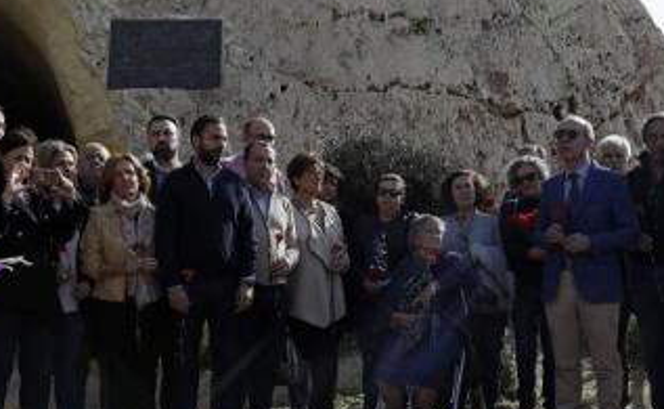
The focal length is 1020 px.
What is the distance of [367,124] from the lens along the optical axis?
9.28 meters

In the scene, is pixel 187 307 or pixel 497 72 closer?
pixel 187 307

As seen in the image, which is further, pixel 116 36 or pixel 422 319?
pixel 116 36

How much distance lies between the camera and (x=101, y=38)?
8.88 metres

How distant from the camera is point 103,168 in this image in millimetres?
6330

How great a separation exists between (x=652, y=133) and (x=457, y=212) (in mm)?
1377

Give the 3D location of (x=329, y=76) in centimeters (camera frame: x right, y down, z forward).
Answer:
(-2, -117, 929)

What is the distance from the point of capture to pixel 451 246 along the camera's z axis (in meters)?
6.65

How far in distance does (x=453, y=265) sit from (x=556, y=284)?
2.37 feet

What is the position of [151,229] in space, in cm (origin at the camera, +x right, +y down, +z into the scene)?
(-111, 15, 624)

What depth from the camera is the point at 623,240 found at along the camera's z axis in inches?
227

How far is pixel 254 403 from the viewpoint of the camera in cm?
646

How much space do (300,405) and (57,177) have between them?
228cm

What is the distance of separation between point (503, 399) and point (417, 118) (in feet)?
9.54

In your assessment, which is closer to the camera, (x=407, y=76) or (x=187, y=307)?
(x=187, y=307)

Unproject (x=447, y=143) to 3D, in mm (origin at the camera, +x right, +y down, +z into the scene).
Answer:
(1064, -562, 9408)

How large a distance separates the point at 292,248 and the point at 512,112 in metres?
3.83

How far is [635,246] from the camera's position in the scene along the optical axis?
594cm

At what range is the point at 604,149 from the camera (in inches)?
268

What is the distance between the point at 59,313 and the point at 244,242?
118 cm

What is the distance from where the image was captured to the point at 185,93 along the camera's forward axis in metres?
8.91
